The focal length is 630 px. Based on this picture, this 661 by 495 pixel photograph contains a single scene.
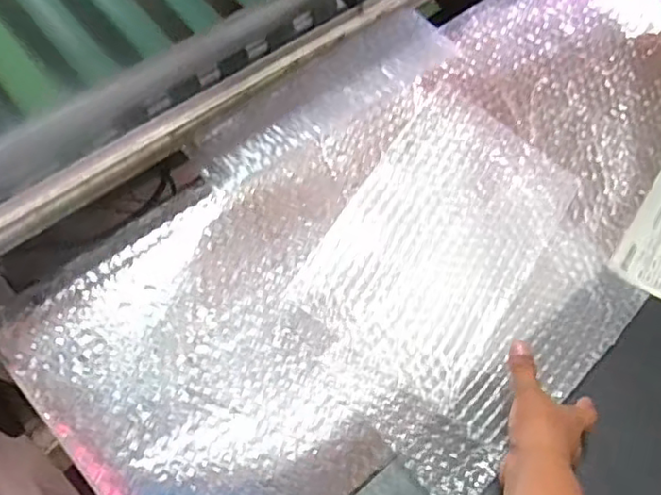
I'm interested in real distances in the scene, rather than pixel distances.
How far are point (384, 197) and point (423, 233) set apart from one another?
0.176ft

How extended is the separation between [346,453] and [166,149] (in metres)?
0.310

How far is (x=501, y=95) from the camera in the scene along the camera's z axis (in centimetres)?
69.1

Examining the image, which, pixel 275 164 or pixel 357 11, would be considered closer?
pixel 357 11

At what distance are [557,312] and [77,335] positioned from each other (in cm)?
44.9

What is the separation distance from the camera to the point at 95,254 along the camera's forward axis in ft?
1.899

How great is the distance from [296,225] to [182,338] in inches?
5.87

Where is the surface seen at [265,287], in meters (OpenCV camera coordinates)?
(-0.061, 0.037, 0.600)

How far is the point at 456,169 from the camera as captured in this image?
65.4 cm

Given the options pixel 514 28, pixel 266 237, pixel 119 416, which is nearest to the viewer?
pixel 119 416

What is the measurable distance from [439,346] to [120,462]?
0.979 ft

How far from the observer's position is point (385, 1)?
58.0cm

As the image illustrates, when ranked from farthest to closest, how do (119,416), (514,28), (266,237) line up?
(514,28) > (266,237) > (119,416)

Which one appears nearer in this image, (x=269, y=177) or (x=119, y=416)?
(x=119, y=416)

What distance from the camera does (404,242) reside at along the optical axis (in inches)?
24.75

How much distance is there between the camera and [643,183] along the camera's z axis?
0.689m

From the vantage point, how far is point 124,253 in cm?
58.2

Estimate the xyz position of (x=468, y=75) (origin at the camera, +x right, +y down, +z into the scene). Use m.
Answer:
(0.153, -0.189, 0.688)

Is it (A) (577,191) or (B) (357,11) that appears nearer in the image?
(B) (357,11)

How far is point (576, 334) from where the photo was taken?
2.004 ft

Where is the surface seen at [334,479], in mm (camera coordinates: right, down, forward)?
(4, 208, 566)

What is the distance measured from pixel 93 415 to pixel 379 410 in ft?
0.813

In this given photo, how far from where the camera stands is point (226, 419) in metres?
0.564
